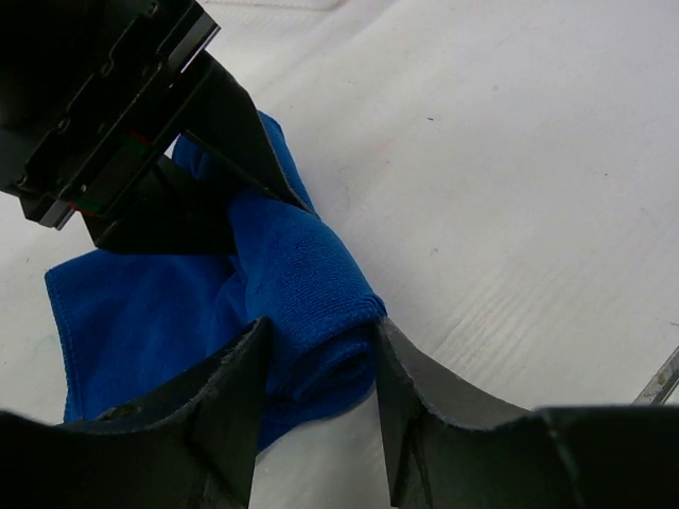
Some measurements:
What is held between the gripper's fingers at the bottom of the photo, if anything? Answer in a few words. a bunched blue cloth
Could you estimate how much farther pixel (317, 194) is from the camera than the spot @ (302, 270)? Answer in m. Close to 0.097 m.
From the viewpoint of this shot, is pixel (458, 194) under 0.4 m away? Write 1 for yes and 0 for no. 1
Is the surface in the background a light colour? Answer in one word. Yes
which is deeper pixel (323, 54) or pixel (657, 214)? My answer is pixel (323, 54).
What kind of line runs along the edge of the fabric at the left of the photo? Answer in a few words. a stitched hem
